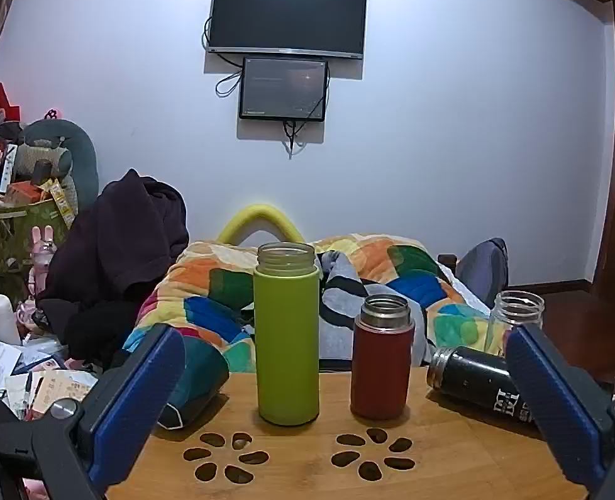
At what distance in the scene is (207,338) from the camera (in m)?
0.750

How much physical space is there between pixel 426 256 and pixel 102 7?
196.4cm

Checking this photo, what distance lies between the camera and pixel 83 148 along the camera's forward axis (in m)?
1.626

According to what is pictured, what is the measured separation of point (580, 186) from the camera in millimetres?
2008

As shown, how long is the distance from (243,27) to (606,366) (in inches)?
92.17

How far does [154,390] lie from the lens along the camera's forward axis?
3.71 inches

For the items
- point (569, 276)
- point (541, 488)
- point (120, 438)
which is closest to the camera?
point (120, 438)

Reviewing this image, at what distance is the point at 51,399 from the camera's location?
56.9cm

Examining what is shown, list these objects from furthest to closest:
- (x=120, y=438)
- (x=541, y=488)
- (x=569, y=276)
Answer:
(x=569, y=276), (x=541, y=488), (x=120, y=438)

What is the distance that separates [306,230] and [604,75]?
2.219 meters

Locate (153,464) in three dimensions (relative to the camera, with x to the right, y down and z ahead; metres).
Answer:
(-0.143, 0.195, 0.293)

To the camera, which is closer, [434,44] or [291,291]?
[291,291]

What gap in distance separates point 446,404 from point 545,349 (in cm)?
35.5

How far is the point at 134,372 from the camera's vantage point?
0.090 meters

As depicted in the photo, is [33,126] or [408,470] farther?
[33,126]

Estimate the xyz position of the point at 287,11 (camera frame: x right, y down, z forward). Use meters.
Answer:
(-0.120, -1.109, 1.569)

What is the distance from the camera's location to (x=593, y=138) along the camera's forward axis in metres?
1.924

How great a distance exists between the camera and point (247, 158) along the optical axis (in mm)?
1823

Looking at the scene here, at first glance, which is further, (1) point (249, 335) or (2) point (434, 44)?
(2) point (434, 44)

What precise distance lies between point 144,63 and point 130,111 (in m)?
0.248

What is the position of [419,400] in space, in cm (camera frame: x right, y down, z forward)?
(12.4, 17.6, 40.8)

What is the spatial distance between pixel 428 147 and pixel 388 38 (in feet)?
1.967

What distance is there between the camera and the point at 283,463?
312mm
